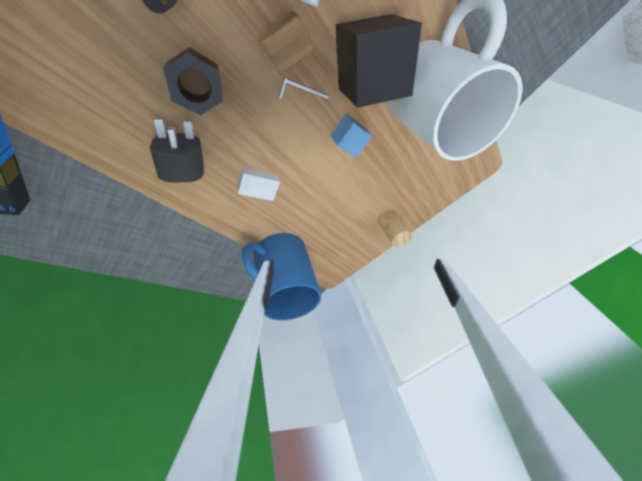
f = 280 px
Answer this for the image: the plug at (177, 154) closer to the camera than the mug at (473, 101)? Format: JSON
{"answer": true}
What's the camera depth reading for the cube at (377, 58)? Use mm. A rough figure will do. Format: JSON
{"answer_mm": 209}
Out of the block at (258, 183) and the nut at (182, 92), which one is the farther away? Format: JSON
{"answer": "block"}
what is distance between the hex key at (300, 86) and the surface at (551, 201)
Use mm. A rough figure will do. Format: JSON
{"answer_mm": 491}
Is the hex key at (300, 86) more than 100 mm from where the picture was taken? Format: JSON
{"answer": true}
Could you estimate how far the surface at (70, 254) is from the camera? Use mm. A rough figure will do. Format: JSON
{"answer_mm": 311}
